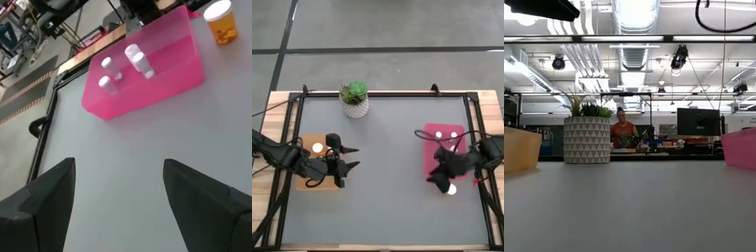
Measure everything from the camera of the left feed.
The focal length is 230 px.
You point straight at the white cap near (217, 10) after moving 19.4 cm right and 11.5 cm up.
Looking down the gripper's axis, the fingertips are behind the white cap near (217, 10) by 34.4 cm.
